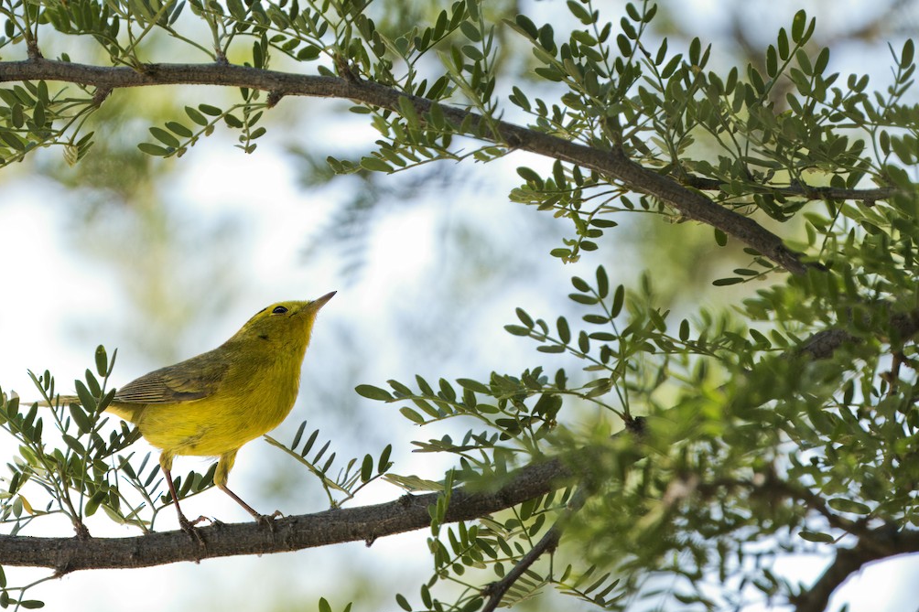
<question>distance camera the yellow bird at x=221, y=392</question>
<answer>roughly 50.1 centimetres</answer>
